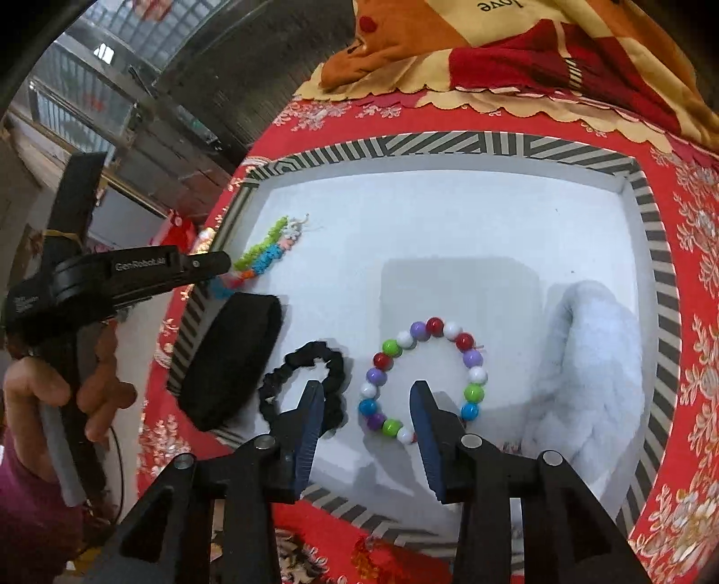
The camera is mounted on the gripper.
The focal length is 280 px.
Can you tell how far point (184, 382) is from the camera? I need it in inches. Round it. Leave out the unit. 6
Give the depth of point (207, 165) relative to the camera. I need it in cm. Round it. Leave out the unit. 90
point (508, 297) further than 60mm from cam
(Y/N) Y
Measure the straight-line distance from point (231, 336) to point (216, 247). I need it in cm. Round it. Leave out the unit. 10
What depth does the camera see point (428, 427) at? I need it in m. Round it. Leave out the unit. 0.09
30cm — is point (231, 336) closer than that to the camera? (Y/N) Y
